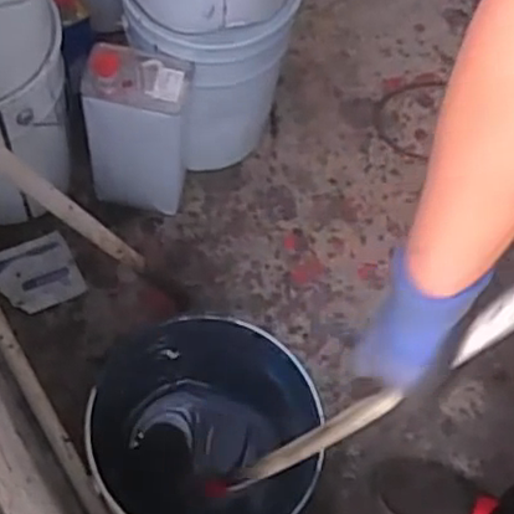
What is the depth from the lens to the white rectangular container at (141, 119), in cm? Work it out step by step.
Edge pixels: (137, 50), (128, 208)
Actual size across the view ≈ 27.2 cm
Apparent size = √((137 − 128)² + (208 − 50)²) = 158 px
Focal length ≈ 780 px
Depth = focal length × actual size / apparent size = 780 × 27.2 / 158 = 134.3 cm
